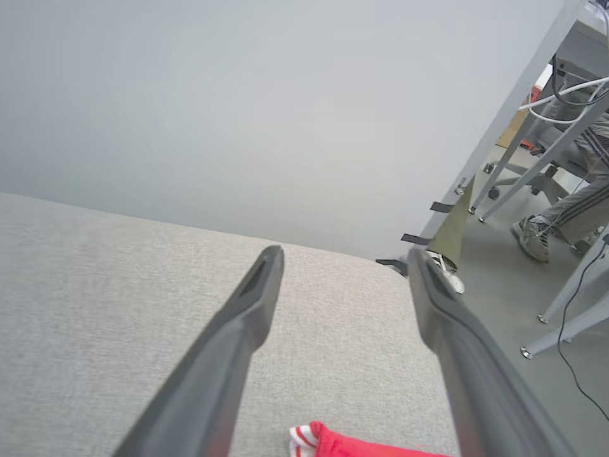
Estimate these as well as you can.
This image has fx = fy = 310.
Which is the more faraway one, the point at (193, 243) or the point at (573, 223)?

The point at (573, 223).

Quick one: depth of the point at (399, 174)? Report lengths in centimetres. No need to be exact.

About 57 cm.

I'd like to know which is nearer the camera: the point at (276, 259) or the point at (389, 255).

The point at (276, 259).

